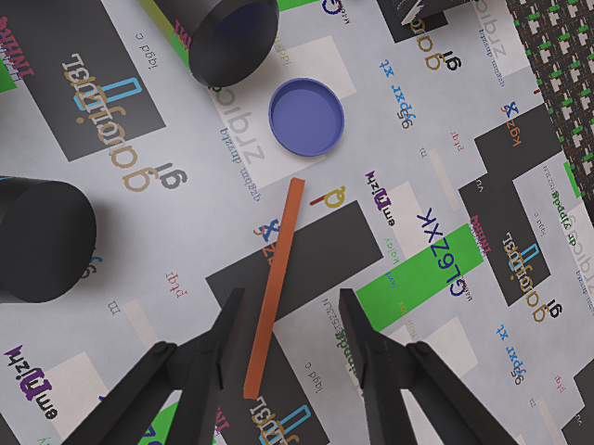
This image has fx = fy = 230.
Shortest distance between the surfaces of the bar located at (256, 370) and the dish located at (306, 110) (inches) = 0.7
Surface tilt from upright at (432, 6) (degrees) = 0
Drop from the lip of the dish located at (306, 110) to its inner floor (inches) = 0.3
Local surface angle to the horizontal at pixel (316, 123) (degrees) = 0
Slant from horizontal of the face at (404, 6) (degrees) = 90
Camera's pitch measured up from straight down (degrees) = 12
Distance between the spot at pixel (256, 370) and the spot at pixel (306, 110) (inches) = 7.8
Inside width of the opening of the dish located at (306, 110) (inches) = 2.2
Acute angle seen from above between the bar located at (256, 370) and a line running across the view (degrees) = 77
